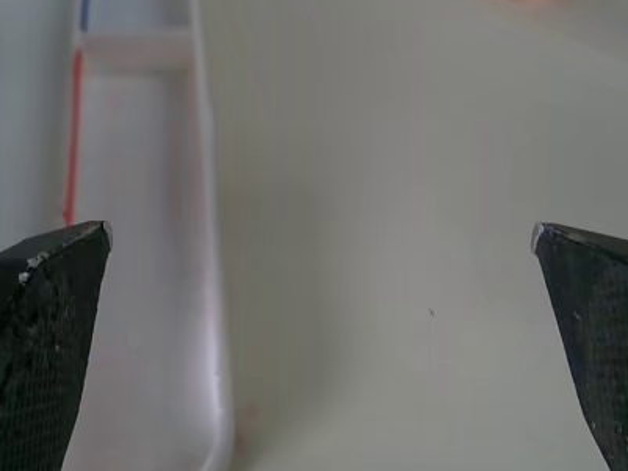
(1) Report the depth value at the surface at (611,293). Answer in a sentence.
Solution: The surface at (611,293) is at a depth of 8.4 centimetres.
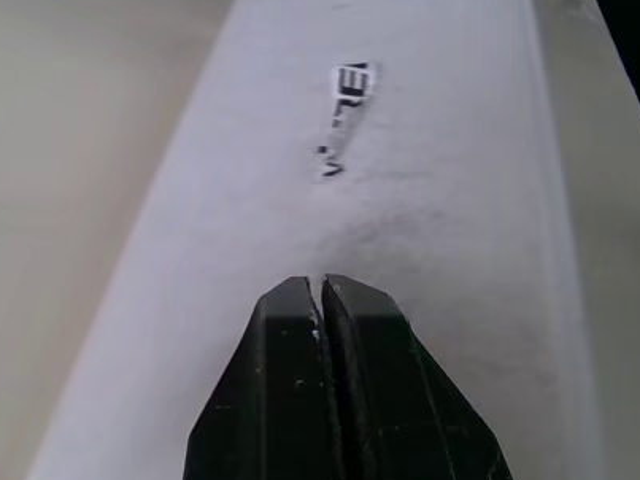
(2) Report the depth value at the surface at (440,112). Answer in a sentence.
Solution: The surface at (440,112) is at a depth of 13.0 centimetres.
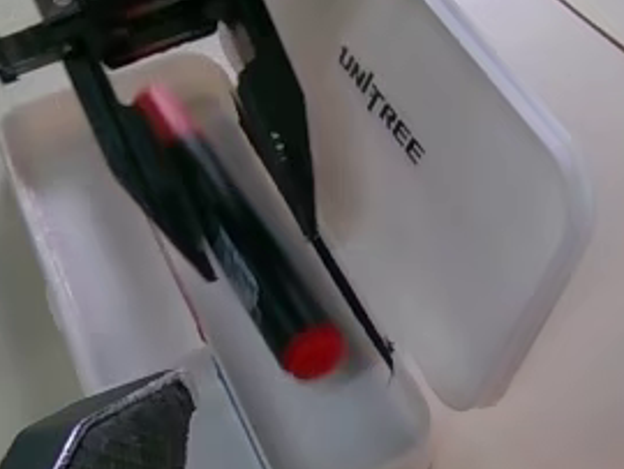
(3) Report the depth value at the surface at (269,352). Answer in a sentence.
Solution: The surface at (269,352) is at a depth of 29.0 centimetres.
